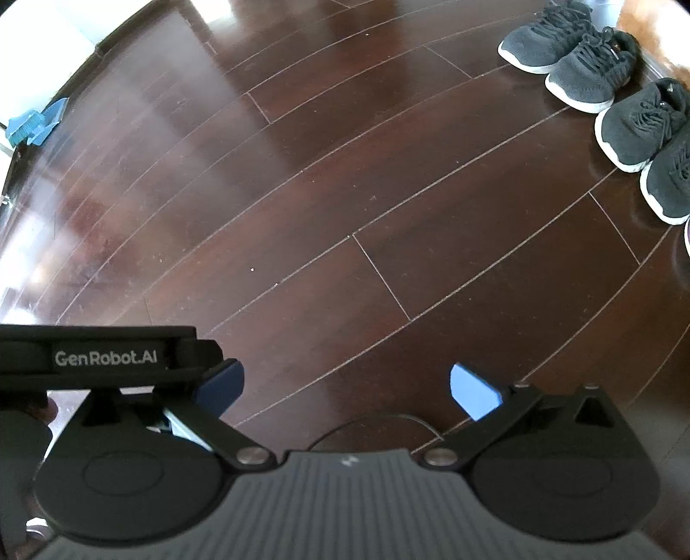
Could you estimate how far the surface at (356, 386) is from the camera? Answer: 27.0cm.
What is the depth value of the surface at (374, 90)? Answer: 33.3cm.
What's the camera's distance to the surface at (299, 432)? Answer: 27.2cm.
